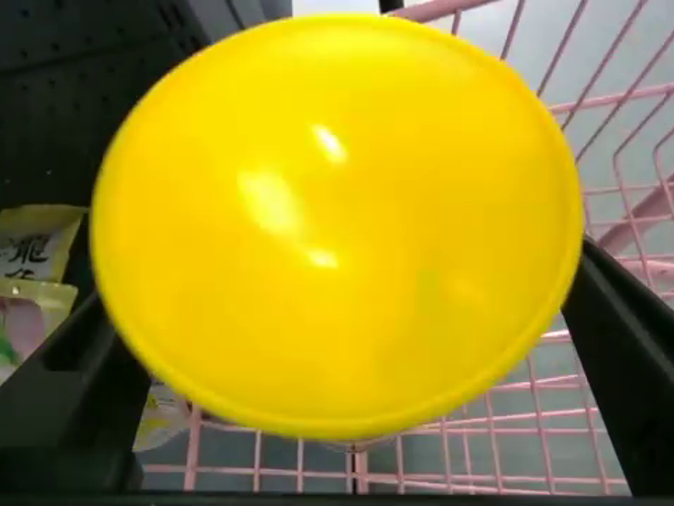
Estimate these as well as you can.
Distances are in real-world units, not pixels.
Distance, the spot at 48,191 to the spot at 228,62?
around 17.8 inches

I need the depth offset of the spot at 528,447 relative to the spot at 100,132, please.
around 14.5 inches

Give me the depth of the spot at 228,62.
around 3.4 inches

